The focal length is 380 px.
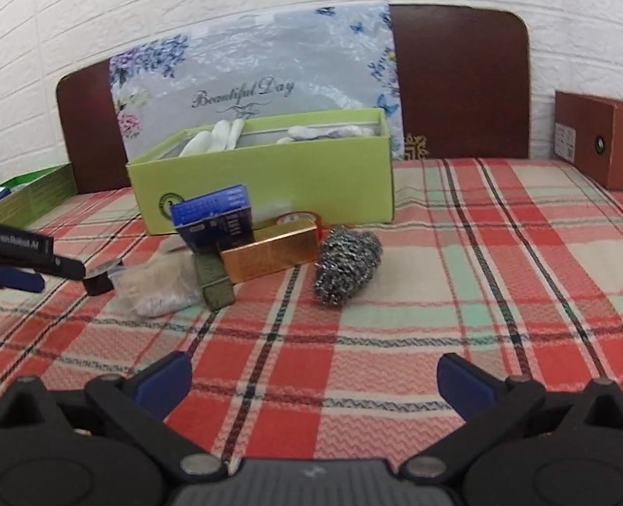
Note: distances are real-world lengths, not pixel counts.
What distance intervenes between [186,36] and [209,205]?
1.430ft

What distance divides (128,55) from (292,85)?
306mm

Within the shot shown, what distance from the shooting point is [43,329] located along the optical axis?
0.886 ft

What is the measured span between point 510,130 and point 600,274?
34.1cm

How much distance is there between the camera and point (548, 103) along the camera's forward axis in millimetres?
496

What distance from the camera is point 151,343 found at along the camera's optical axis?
243 mm

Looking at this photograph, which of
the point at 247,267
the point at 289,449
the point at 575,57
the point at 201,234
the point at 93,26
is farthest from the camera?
the point at 93,26

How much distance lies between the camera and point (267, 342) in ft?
0.775

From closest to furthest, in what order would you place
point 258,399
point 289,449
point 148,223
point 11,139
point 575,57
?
point 289,449 < point 258,399 < point 148,223 < point 575,57 < point 11,139

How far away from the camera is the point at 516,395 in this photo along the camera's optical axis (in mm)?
75

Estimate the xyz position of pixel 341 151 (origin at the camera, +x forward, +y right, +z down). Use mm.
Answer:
(339, 27, -92)

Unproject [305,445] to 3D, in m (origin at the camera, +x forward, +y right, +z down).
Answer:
(0.165, -0.003, 0.090)

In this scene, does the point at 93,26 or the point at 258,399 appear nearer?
the point at 258,399

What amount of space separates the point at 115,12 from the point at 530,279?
0.747 metres

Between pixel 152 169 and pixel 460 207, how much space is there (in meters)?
0.329

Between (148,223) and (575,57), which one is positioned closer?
(148,223)

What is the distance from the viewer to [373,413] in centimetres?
17.8

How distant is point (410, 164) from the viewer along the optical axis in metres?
0.515

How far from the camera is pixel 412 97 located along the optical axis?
1.707ft

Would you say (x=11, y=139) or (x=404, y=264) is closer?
(x=404, y=264)

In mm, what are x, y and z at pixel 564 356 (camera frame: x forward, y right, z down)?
(186, 151, 61)

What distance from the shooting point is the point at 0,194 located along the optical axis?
0.510 metres

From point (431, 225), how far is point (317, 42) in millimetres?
336
